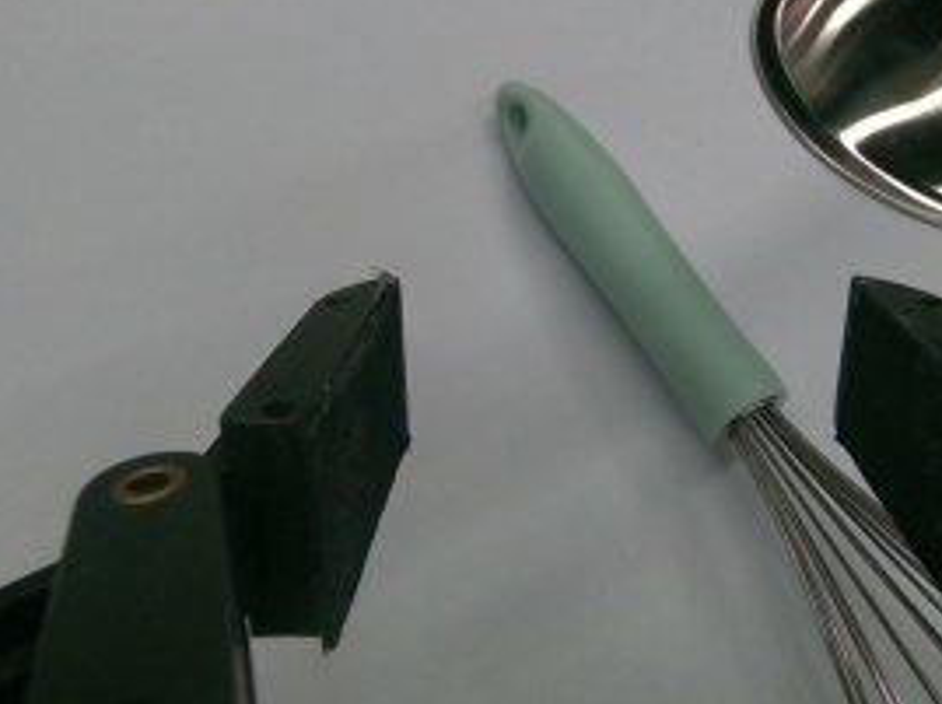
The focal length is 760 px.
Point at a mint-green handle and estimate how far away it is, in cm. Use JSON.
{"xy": [716, 369], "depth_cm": 17.6}
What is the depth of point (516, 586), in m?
0.169
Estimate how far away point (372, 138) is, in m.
0.235
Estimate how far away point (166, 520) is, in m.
0.062
